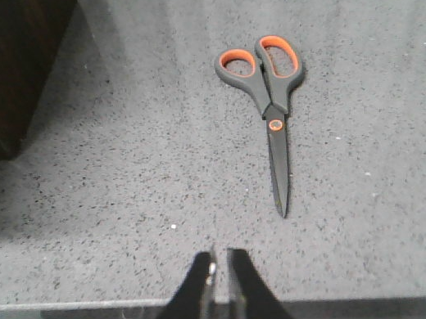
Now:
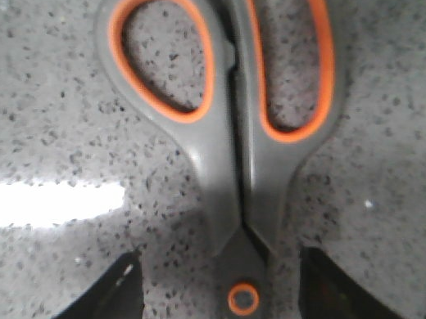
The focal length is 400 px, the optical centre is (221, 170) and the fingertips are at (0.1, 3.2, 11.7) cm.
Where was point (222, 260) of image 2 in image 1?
[265, 113]
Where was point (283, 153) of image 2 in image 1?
[283, 80]
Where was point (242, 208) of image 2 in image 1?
[270, 100]
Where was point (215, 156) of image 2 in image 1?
[258, 85]
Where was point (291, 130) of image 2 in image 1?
[285, 75]
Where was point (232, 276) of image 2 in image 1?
[270, 118]
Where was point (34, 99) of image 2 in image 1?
[192, 86]
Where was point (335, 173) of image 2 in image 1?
[308, 94]
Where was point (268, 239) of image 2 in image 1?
[283, 107]
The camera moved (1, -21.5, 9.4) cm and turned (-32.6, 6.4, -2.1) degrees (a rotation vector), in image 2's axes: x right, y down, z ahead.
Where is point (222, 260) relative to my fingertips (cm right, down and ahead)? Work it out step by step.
Match in image 1: (265, 113)
Lens distortion: small
Corrected for the turn = (265, 113) rotated by (32.6, -6.4, 2.1) degrees = (233, -171)
Disparity in y = -171 - 260 = -431 px
Pixels from centre = -171 - 170 = -341 px
Depth = (focal length * move down - pixels from centre * move ahead) / disparity = (400 * (-21.5) - (-341) * 9.4) / (-431) = (-8600 - (-3205.4)) / (-431) = -5394.6 / (-431) = 12.5 cm
Right of the camera = (x - centre x) * depth / focal length = (222 - 221) * 12.5 / 400 = 0.0 cm
Down from the camera = (y - centre y) * depth / focal length = (260 - 170) * 12.5 / 400 = 2.8 cm
From the fingertips = (right, down, depth) - fingertips = (0.0, 2.8, 12.5) - (0.1, 3.2, 11.7) = (-0.1, -0.4, 0.8) cm
Would the fingertips close on that exact spot? maybe
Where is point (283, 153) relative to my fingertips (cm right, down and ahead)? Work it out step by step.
Match in image 1: (283, 80)
Lens distortion: small
Corrected for the turn = (283, 80) rotated by (32.6, -6.4, 2.1) degrees = (261, -227)
Disparity in y = -227 - 153 = -380 px
Pixels from centre = -227 - 170 = -397 px
Depth = (focal length * move down - pixels from centre * move ahead) / disparity = (400 * (-21.5) - (-397) * 9.4) / (-380) = (-8600 - (-3731.8)) / (-380) = -4868.2 / (-380) = 12.8 cm
Right of the camera = (x - centre x) * depth / focal length = (283 - 221) * 12.8 / 400 = 2.0 cm
Down from the camera = (y - centre y) * depth / focal length = (153 - 170) * 12.8 / 400 = -0.5 cm
From the fingertips = (right, down, depth) - fingertips = (2.0, -0.5, 12.8) - (0.1, 3.2, 11.7) = (1.9, -3.7, 1.1) cm
Would the fingertips close on that exact spot? no
